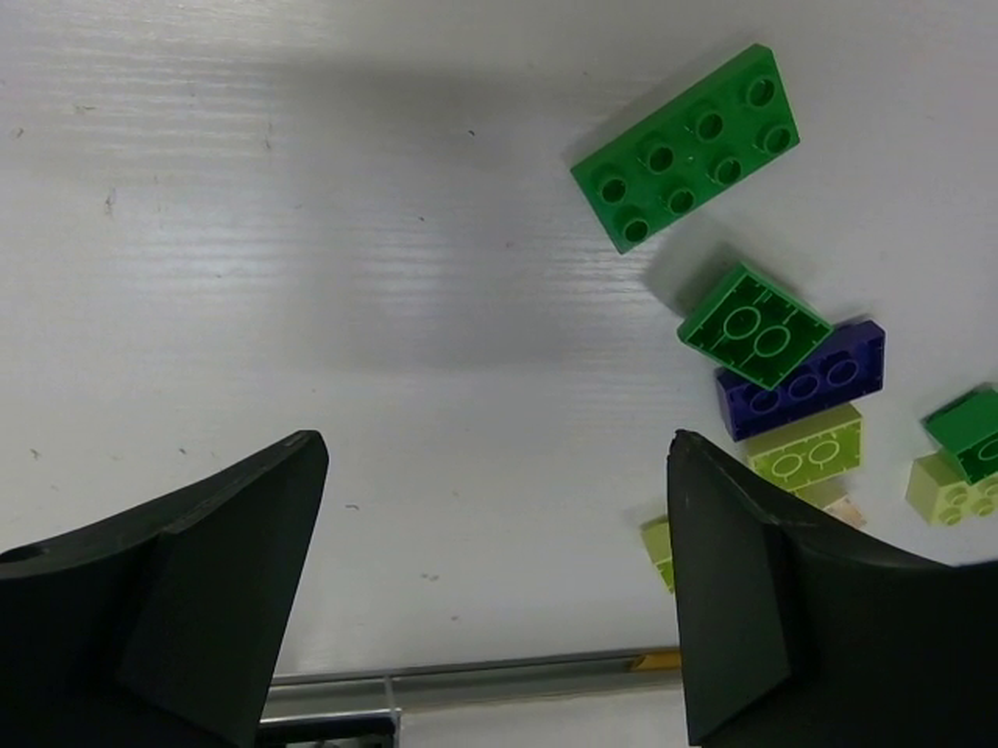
If this photo were cut into a left photo and a right photo, which one, left or right, would the small green brick at (819, 448) mostly fit into?
=> right
If this photo were mirrored horizontally, on which side of the small green brick at (819, 448) would the gripper appear, left or right?
=> right
